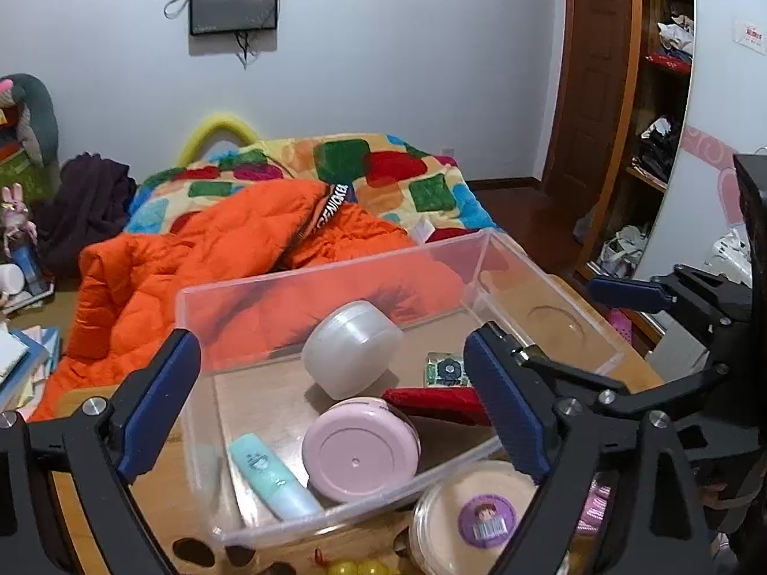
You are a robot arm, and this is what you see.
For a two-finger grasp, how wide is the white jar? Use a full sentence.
A gripper closing on the white jar needs an opening of about 5.8 cm.
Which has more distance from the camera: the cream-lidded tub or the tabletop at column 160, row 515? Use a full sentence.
From the camera's viewpoint, the farther of the tabletop and the cream-lidded tub is the tabletop.
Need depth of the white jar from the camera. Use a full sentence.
Measured from the camera, the white jar is 19.3 cm away.
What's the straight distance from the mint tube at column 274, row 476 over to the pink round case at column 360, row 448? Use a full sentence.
Measured point to point, the mint tube and the pink round case are 5.9 cm apart.
